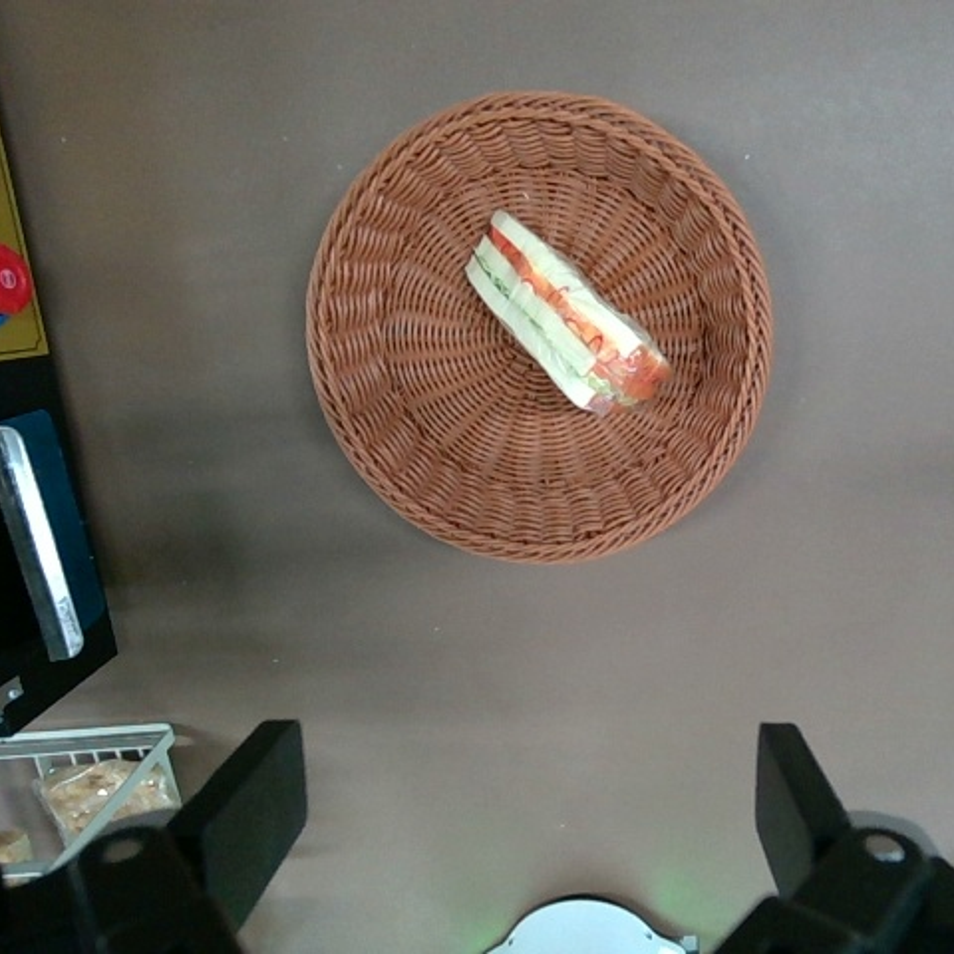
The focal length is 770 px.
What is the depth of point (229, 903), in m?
0.12
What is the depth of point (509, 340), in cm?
51.8
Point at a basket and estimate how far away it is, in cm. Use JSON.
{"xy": [382, 430], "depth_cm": 52.7}
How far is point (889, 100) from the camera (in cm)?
48.7
